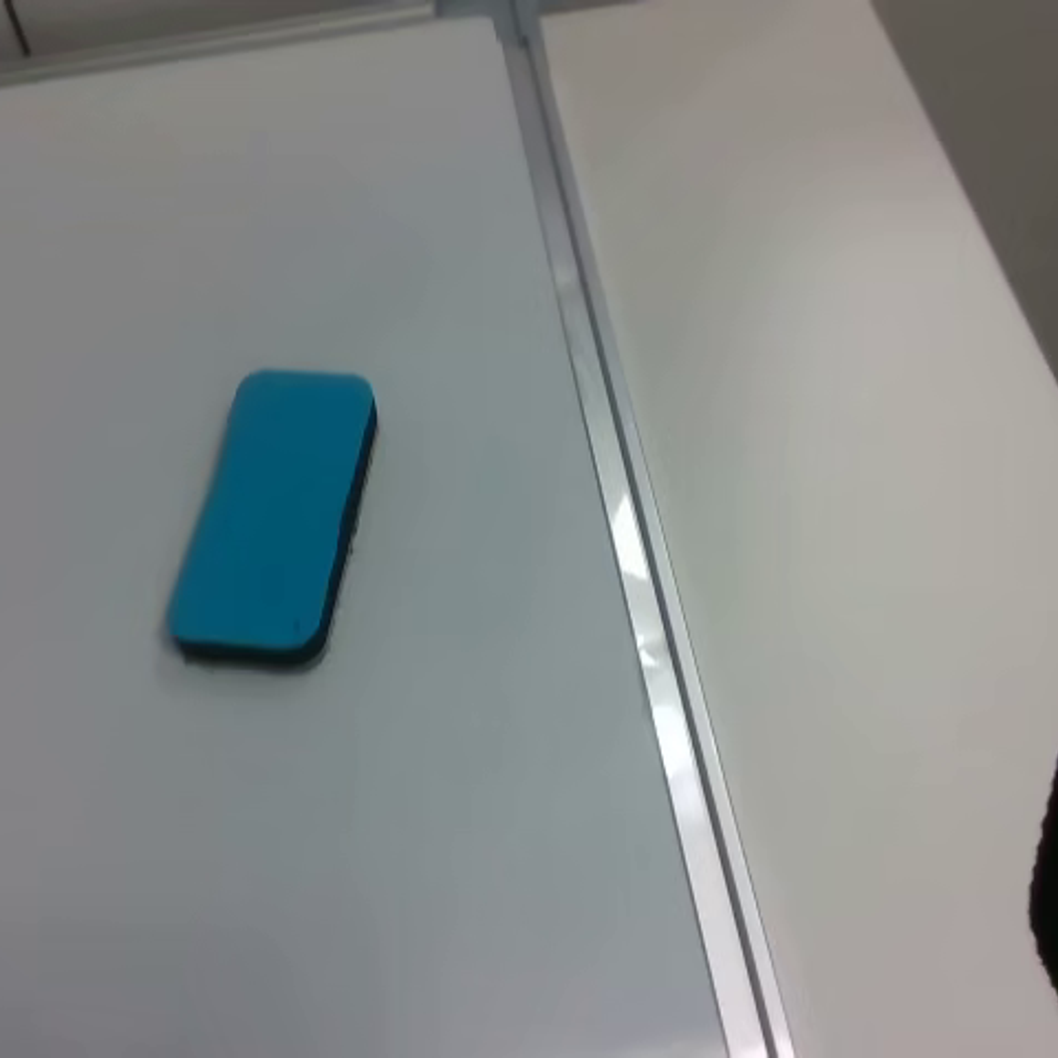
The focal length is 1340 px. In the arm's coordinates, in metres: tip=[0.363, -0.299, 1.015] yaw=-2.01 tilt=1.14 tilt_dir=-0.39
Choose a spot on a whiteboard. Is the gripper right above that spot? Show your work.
Whiteboard: pixel (400, 847)
Spot straight below the gripper: below the picture
Gap right in the picture ≈ -0.037 m
Gap up in the picture ≈ 0.132 m
Picture right, in the arm's axes = (cos(yaw), sin(yaw)) = (cos(-2.01), sin(-2.01)) = (-0.425, -0.905)
Picture up, in the arm's axes = (-sin(yaw), cos(yaw)) = (0.905, -0.425)
Move = gap right * picture right + gap up * picture up = -0.037 * (-0.425, -0.905) + 0.132 * (0.905, -0.425) = (0.135, -0.023) m
Goal = tip + move = (0.363, -0.299) + (0.135, -0.023) = (0.498, -0.322) m
Distance to move = sqrt(0.135^2 + (-0.023)^2) = 0.137 m
Lined up (within 0.02 m)? 0.137 >= 0.02, so no
